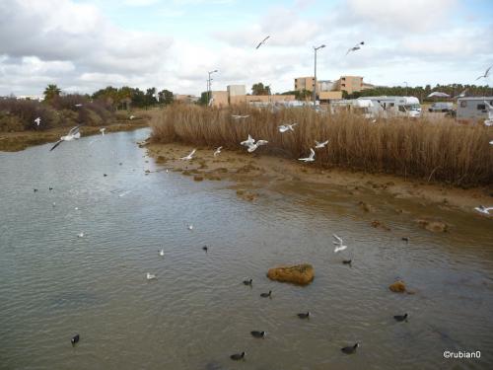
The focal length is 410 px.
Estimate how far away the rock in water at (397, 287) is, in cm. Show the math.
Opposite edges: (388, 286), (406, 286)
True span ~ 30.8 cm
Span in pixels = 406 - 388 = 18 px
Distance = focal length * true span / span in pixels = 410 * 30.8 / 18 = 701.6 cm
